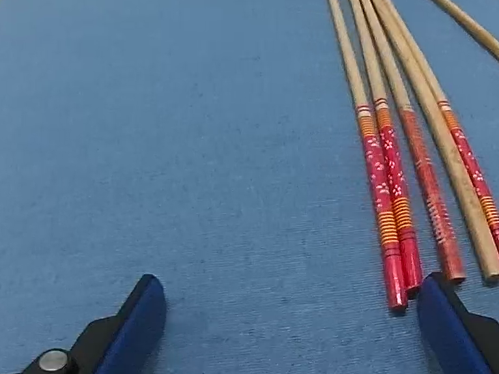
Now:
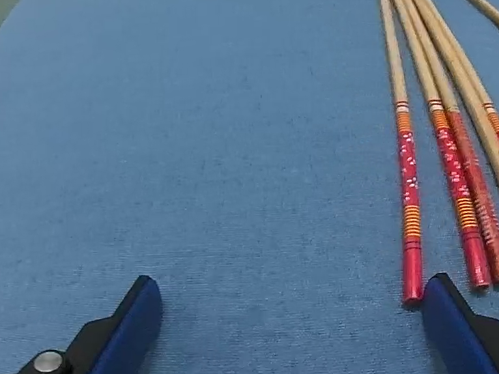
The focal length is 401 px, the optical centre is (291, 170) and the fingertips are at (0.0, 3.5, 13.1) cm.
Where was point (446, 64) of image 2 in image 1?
[401, 63]
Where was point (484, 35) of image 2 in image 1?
[445, 33]
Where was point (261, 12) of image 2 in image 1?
[219, 18]
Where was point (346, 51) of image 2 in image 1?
[308, 54]
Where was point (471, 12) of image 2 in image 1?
[433, 10]
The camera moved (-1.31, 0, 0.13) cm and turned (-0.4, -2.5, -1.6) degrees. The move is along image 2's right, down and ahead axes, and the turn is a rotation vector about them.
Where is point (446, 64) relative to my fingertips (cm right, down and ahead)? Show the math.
Same point in image 1: (401, 63)
Lens distortion: too large to triangulate
Depth ≈ 19.2 cm
Right of the camera ≈ 8.1 cm
Down from the camera ≈ -5.5 cm
From the fingertips = (right, down, depth) - fingertips = (8.1, -5.5, 19.2) - (0.0, 3.5, 13.1) = (8.1, -9.0, 6.1) cm
Is that point where the fingertips would close? no
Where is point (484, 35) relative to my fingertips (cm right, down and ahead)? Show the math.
Same point in image 1: (445, 33)
Lens distortion: too large to triangulate
Depth ≈ 21.4 cm
Right of the camera ≈ 11.8 cm
Down from the camera ≈ -8.2 cm
From the fingertips = (right, down, depth) - fingertips = (11.8, -8.2, 21.4) - (0.0, 3.5, 13.1) = (11.8, -11.7, 8.3) cm
Is that point where the fingertips would close? no
